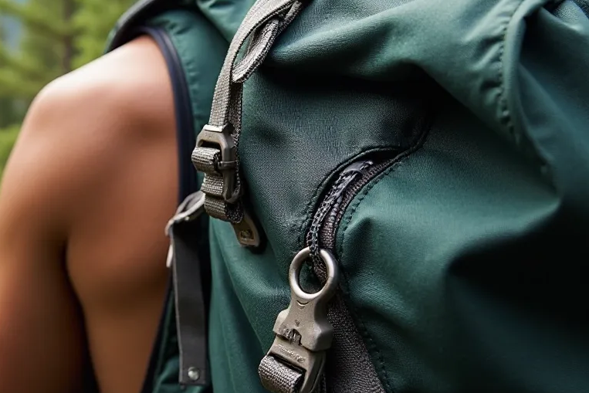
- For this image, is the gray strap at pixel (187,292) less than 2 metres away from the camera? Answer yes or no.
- yes
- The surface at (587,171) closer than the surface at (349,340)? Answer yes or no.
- yes
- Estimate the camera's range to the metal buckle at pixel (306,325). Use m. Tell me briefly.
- The metal buckle at pixel (306,325) sits about 0.481 metres away.
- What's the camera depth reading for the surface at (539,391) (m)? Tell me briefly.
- The surface at (539,391) sits about 0.429 metres away.
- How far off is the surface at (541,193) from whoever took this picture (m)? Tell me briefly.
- Approximately 0.421 metres.
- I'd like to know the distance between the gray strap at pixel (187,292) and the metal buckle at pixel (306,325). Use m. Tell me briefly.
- Straight line: 0.141 metres.
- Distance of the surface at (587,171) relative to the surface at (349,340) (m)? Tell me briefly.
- About 0.147 metres, straight-line.
